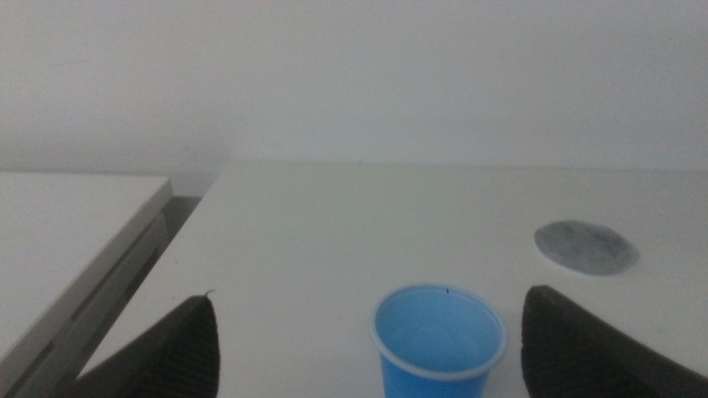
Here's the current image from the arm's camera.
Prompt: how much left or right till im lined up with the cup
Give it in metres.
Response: 0.047 m to the right

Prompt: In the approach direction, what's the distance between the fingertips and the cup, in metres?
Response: 0.155 m

